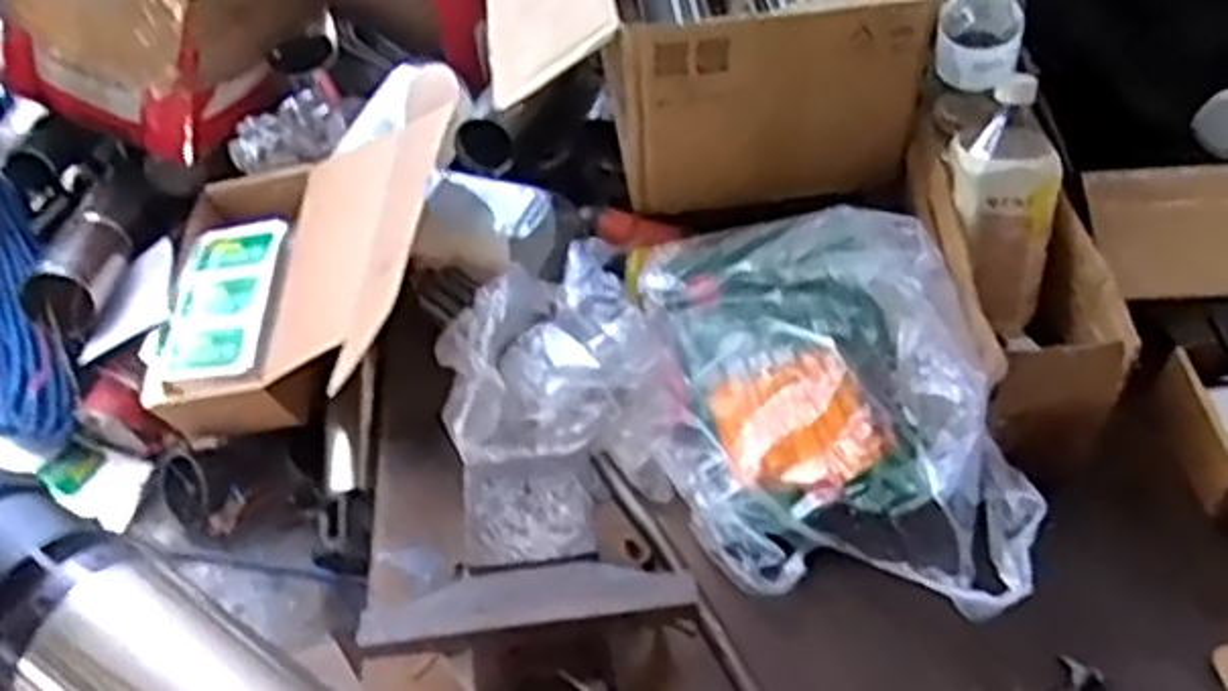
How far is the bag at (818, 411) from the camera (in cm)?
90.5
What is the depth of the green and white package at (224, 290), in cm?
110.2
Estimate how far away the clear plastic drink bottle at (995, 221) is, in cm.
93.8
